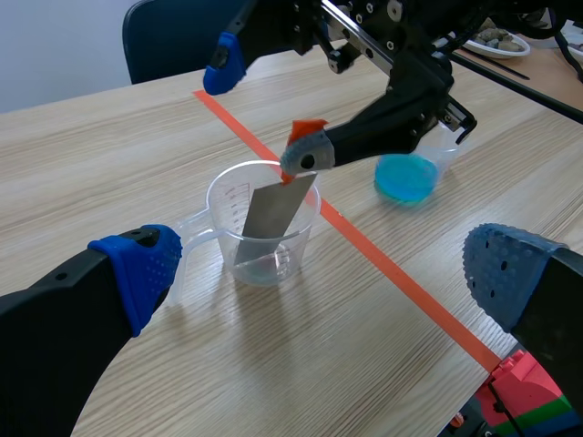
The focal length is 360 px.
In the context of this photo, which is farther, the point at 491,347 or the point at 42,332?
the point at 491,347

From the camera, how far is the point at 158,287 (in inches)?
4.19

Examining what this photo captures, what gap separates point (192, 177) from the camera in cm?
43.0

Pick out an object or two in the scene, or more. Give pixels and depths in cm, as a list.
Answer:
- metal strip (273, 210): 26.7 cm

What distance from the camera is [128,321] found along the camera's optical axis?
0.096 meters

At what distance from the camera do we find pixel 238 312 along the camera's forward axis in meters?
0.318

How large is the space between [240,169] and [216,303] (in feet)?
0.400

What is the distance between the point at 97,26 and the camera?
1002 mm

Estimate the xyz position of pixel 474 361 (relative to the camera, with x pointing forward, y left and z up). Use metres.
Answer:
(0.307, -0.156, -0.118)

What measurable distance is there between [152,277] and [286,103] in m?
0.513

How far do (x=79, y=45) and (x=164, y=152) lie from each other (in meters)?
0.792

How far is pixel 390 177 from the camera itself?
0.422m

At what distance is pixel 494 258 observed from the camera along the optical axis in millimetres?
97

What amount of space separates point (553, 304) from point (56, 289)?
0.108 metres

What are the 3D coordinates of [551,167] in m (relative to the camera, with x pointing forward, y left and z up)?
(0.524, -0.381, 0.087)

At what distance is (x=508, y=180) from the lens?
490mm

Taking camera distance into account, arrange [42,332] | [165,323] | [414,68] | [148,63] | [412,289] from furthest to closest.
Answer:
1. [148,63]
2. [412,289]
3. [165,323]
4. [414,68]
5. [42,332]
